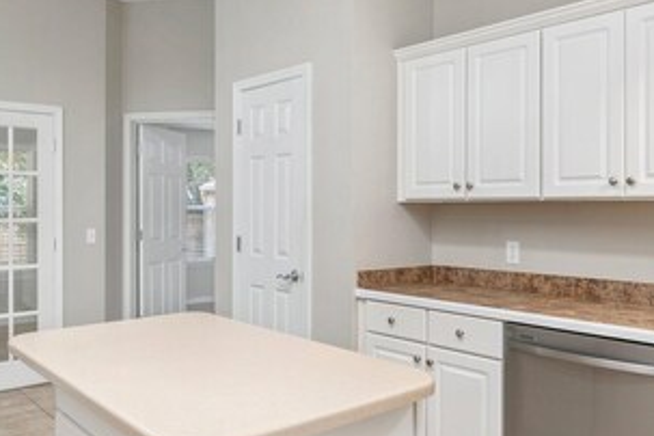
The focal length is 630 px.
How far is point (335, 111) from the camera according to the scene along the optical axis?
3374mm

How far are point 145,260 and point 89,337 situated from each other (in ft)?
11.4

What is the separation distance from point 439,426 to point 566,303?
30.7 inches

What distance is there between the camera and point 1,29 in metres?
4.42

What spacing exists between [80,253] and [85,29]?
1.79 m

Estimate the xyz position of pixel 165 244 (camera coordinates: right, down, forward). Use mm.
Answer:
(-1507, 252, 5652)

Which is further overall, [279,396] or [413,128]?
[413,128]

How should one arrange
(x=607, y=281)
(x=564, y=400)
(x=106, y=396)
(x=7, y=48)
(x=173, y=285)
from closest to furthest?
(x=106, y=396) → (x=564, y=400) → (x=607, y=281) → (x=7, y=48) → (x=173, y=285)

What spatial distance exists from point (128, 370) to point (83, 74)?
3.83 metres

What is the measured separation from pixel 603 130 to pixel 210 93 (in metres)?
3.35

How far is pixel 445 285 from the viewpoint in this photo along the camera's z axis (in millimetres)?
3509

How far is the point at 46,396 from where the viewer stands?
433 centimetres

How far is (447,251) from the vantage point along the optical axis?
3639mm

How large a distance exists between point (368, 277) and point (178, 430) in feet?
7.24

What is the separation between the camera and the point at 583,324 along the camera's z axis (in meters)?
2.37

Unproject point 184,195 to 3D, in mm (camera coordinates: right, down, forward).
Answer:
(-1392, -214, 5945)

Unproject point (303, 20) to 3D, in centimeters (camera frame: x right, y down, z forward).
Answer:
(-15, -111, 357)

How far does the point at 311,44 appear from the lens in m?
3.51

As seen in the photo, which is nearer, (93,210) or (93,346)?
(93,346)

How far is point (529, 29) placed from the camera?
2945mm

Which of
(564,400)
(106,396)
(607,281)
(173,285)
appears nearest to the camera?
(106,396)

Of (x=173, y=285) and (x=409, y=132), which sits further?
(x=173, y=285)

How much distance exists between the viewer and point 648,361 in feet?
7.25
